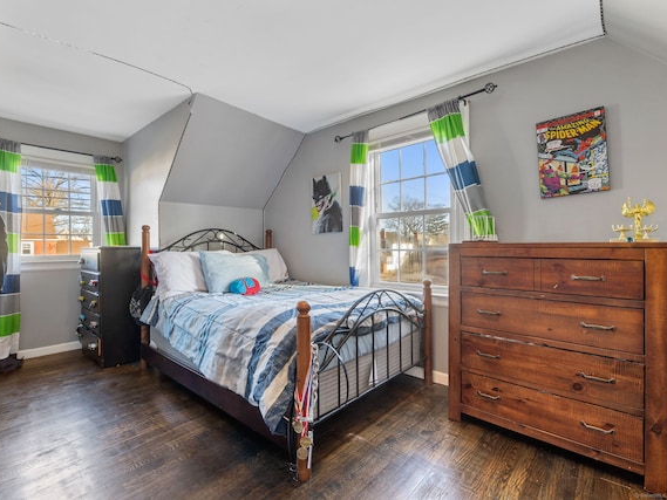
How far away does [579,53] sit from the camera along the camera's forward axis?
6.83ft

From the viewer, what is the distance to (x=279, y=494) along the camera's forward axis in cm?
143

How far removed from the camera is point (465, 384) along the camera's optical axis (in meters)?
2.03

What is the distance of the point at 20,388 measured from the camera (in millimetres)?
2460

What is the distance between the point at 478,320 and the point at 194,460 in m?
1.70

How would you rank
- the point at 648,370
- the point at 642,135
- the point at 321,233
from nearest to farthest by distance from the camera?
the point at 648,370, the point at 642,135, the point at 321,233

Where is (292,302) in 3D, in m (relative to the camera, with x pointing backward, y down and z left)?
(-2.14, 0.34, 0.27)

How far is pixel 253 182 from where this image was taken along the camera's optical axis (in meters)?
3.66

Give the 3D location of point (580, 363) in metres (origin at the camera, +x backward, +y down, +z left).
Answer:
(-1.67, 0.55, -1.19)

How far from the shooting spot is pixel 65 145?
339 centimetres

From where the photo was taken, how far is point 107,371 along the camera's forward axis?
110 inches

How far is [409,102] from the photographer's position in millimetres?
2796

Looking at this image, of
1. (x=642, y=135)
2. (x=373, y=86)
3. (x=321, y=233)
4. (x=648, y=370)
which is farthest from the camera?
(x=321, y=233)

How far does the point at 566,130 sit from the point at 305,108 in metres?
1.96

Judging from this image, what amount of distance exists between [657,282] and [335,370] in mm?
1494

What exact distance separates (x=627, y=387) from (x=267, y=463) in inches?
66.9

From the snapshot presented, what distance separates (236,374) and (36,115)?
3.19m

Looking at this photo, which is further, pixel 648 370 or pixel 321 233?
pixel 321 233

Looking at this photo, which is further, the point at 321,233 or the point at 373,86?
the point at 321,233

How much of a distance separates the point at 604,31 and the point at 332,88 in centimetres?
167

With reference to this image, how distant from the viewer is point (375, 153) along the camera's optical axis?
3.13m

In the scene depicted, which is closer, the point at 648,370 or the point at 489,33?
the point at 648,370

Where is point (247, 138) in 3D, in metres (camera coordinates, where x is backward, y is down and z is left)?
(-3.25, -1.09, 0.84)
